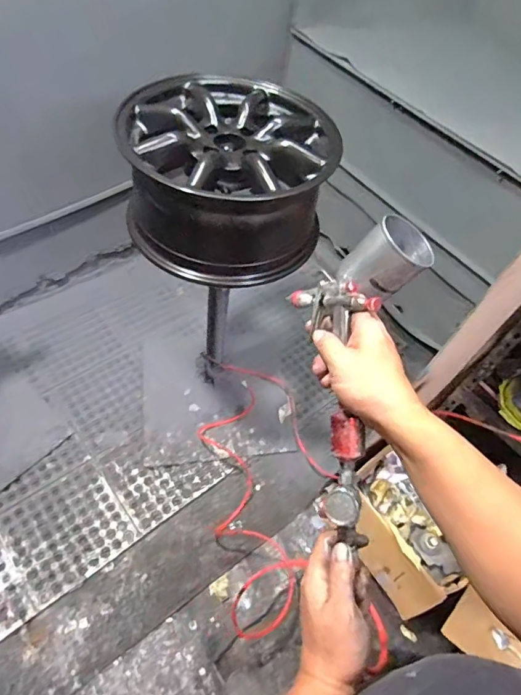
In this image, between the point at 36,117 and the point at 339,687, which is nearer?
the point at 339,687

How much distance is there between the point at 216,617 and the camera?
1235mm

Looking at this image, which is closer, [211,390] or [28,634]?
[28,634]

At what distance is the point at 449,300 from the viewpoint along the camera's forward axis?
157.5cm

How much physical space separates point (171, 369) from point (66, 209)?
0.806 meters

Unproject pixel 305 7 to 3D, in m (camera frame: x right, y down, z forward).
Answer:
(0.154, -1.156, 1.534)

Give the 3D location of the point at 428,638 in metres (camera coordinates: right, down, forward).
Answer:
(0.461, 0.795, 1.236)

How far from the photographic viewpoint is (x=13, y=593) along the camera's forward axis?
121.0 centimetres

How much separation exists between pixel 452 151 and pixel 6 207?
1.574m

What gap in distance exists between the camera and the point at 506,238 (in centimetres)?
131.6

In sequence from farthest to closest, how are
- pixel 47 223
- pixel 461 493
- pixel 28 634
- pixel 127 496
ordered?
1. pixel 47 223
2. pixel 127 496
3. pixel 28 634
4. pixel 461 493

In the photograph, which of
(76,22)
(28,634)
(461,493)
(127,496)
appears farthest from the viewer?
(76,22)

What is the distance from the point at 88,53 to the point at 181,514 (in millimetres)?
1641

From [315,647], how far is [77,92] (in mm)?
1906

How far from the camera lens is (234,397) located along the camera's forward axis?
1619 millimetres

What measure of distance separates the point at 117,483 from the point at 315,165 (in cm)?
111.4

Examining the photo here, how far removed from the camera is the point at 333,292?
18.34 inches

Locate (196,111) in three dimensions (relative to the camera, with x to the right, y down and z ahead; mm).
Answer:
(-130, -475, 909)

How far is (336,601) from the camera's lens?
1.330 ft

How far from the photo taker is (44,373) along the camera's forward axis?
1.586m

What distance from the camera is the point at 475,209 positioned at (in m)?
1.389

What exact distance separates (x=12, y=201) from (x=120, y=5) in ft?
2.605

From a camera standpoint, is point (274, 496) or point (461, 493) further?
point (274, 496)
